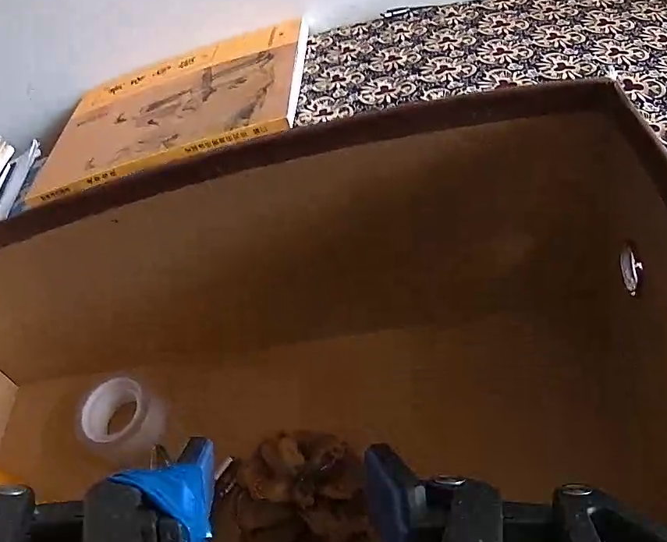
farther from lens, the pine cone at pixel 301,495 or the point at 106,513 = the pine cone at pixel 301,495
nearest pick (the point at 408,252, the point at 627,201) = the point at 627,201
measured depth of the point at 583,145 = 16.9 centimetres
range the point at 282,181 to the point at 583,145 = 9.9 centimetres
